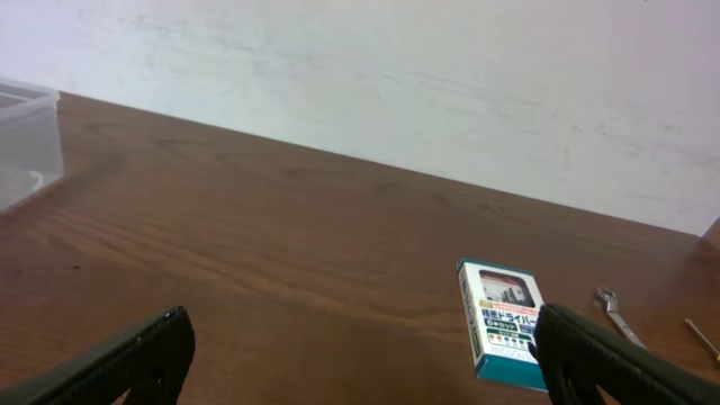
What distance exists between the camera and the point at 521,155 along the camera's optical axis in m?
0.589

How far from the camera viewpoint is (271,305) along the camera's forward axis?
31.6cm

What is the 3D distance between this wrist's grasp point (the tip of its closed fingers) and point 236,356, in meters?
0.211

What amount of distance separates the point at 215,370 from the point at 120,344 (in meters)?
0.215

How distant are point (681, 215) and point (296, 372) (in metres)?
0.686

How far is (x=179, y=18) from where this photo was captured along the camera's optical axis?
546 mm

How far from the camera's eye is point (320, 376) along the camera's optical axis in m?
0.268

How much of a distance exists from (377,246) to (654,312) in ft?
1.059

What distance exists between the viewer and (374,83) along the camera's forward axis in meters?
0.560

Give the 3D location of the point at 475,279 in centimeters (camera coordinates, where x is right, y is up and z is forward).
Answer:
(11.8, -7.8, 36.3)

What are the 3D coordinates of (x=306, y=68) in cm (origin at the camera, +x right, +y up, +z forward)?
(-7.7, 20.4, 56.0)

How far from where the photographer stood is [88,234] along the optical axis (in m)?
0.347

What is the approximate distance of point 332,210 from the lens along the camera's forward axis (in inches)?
18.41

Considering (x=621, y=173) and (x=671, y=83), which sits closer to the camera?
(x=671, y=83)

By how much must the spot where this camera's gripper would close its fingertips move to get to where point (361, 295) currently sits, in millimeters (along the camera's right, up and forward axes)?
(5, -55, 252)

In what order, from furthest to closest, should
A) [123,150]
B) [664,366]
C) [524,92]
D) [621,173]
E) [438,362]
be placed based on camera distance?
[621,173] → [524,92] → [123,150] → [438,362] → [664,366]

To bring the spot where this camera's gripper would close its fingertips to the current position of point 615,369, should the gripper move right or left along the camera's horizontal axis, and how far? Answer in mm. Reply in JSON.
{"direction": "right", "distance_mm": 48}

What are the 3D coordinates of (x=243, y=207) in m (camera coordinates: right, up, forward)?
(-0.135, -0.008, 0.435)

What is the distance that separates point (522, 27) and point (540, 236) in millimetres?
293

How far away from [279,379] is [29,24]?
698 millimetres

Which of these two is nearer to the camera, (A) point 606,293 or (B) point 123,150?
(A) point 606,293

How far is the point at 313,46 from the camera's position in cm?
54.4

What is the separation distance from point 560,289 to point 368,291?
230 millimetres

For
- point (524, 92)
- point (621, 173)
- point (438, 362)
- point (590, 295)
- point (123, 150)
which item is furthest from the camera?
point (621, 173)

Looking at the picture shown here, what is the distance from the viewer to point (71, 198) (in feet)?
1.275

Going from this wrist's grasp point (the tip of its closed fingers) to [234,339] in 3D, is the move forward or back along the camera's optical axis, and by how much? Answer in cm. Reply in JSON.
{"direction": "forward", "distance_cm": 18.6}
